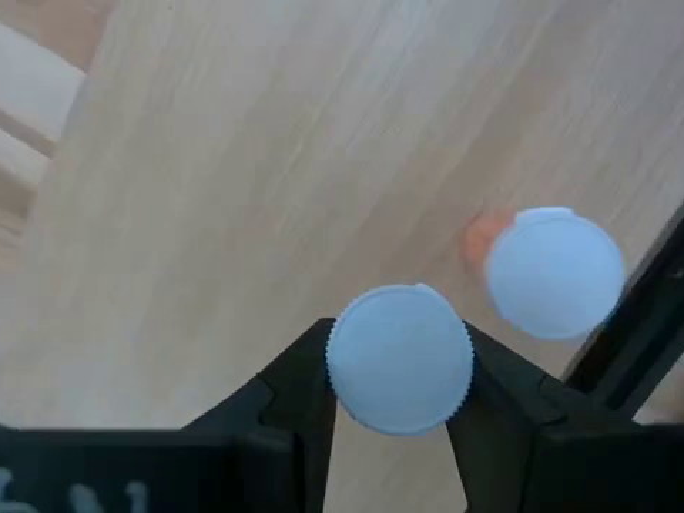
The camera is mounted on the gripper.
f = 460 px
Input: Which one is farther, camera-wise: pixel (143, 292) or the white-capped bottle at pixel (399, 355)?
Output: Pixel (143, 292) sits farther back.
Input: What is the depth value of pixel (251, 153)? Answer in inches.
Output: Looks like 6.2 inches.
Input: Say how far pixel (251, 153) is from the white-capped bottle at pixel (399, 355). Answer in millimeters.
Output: 101 millimeters
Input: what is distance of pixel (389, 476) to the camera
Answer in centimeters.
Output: I'd estimate 16.8 centimeters.
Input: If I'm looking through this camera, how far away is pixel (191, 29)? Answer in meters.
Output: Pixel (191, 29) sits about 0.155 meters away.
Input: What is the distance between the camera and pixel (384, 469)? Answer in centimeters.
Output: About 16.8 centimeters from the camera.
